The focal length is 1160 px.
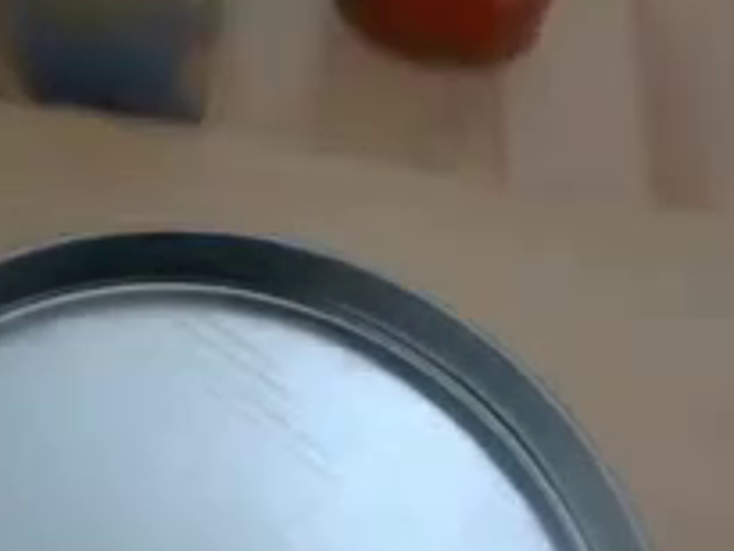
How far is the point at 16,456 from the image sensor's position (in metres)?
0.089

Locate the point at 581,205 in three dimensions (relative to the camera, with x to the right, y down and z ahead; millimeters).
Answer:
(50, -16, 311)

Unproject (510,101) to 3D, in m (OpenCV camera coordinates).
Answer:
(0.040, -0.051, 0.378)

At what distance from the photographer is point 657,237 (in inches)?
12.24

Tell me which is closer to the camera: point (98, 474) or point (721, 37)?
point (98, 474)

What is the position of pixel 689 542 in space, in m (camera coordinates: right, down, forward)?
(0.066, 0.057, 0.264)

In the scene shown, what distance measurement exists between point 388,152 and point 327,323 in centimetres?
26.0

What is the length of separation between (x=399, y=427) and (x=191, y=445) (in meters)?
0.017

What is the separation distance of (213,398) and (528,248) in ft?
0.686

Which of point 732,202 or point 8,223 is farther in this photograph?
point 732,202

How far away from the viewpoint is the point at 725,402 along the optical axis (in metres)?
0.287

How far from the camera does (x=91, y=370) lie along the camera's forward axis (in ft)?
0.304

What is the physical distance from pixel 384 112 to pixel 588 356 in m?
0.111

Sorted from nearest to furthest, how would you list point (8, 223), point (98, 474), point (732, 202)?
point (98, 474), point (8, 223), point (732, 202)

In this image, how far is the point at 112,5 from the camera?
27.5 cm

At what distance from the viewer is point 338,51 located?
0.372m

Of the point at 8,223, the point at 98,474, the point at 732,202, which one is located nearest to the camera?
the point at 98,474

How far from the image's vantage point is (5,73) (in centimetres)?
30.9

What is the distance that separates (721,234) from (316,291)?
0.778ft

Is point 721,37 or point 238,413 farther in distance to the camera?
point 721,37

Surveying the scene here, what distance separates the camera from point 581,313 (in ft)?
0.957

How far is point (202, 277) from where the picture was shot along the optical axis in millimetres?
96
